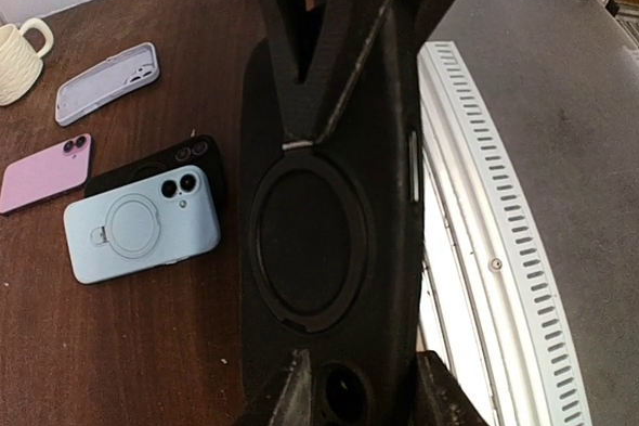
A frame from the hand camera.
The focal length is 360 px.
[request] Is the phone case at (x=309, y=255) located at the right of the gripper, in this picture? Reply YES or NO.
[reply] NO
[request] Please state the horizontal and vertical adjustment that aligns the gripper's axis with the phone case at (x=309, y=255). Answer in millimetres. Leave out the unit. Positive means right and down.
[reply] -15, -22
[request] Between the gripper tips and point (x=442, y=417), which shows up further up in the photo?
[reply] the gripper tips
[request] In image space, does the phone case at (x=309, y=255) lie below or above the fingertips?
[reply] above
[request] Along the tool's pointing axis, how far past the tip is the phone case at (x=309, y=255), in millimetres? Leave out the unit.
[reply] 24
